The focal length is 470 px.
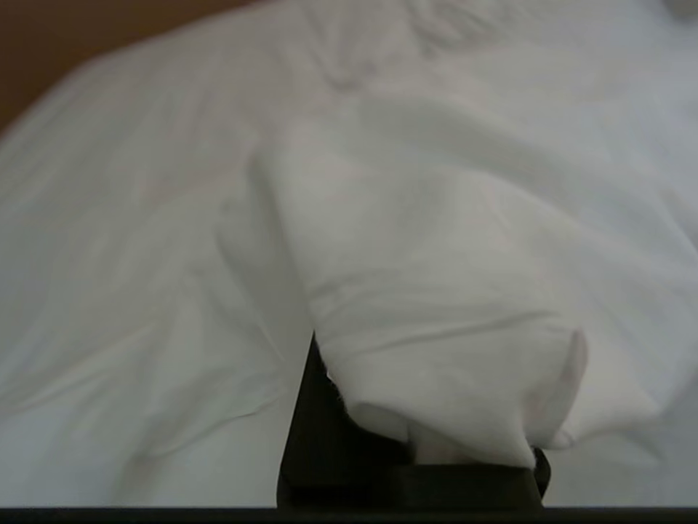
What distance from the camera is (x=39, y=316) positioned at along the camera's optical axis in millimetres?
758

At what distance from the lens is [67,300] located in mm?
766

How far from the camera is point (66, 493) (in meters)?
0.40

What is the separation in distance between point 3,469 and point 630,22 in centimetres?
97.2

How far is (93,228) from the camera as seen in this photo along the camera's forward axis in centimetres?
89.4

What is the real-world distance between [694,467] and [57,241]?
100.7 centimetres

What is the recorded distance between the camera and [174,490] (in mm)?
418

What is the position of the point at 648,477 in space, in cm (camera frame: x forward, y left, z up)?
(33.4, -21.5, -15.4)

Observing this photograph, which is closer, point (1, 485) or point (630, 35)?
point (1, 485)

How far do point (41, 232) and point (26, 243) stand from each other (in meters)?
0.03

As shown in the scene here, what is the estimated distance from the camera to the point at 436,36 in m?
0.91

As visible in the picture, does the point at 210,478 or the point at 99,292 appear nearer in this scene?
the point at 210,478

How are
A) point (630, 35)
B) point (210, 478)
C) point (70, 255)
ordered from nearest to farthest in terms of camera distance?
1. point (210, 478)
2. point (630, 35)
3. point (70, 255)

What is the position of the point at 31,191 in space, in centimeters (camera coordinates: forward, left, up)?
(108.6, 73.4, 16.4)

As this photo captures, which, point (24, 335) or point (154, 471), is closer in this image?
point (154, 471)

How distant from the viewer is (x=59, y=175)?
3.615ft

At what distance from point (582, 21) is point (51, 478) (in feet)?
3.04

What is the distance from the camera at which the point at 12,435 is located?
17.25 inches

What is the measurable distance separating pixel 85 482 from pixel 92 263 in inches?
19.80

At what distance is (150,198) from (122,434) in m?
0.59

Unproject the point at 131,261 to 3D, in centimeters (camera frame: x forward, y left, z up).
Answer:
(78.7, 36.4, 0.0)

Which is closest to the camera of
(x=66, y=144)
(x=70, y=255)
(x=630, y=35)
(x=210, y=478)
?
(x=210, y=478)

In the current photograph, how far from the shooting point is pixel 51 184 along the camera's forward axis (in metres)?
1.08
